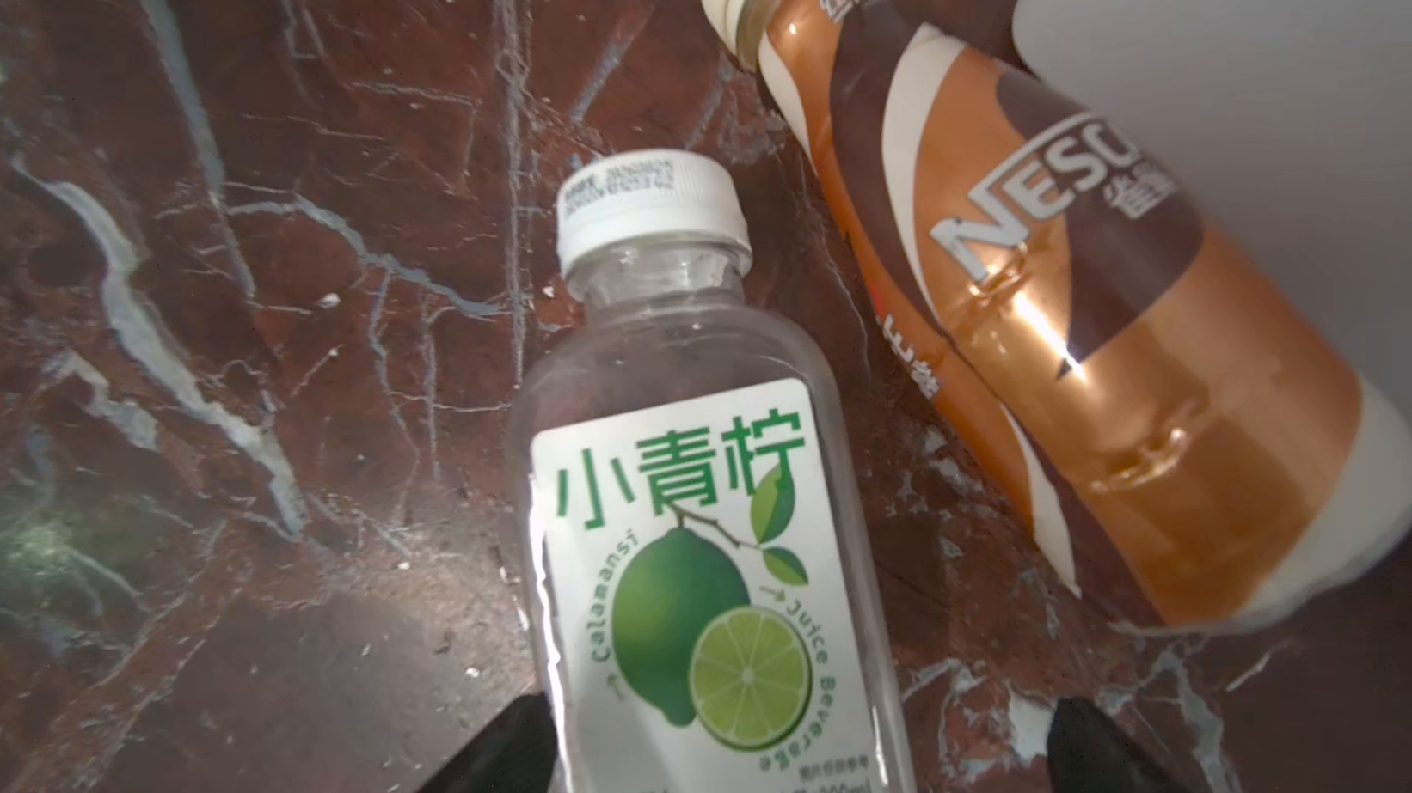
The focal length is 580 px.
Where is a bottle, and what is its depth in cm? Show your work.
Position in the image: (737, 787)
Edge pixels: (527, 560), (861, 516)
Size in pixels = √((861 − 527)² + (560 − 516)²) = 337 px
True size ≈ 6.2 cm
Distance from the camera = focal length × true size ÷ size in pixels = 580 × 6.2 ÷ 337 = 10.7 cm
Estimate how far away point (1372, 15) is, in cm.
9.0
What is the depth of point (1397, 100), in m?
0.094
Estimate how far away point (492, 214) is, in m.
0.155
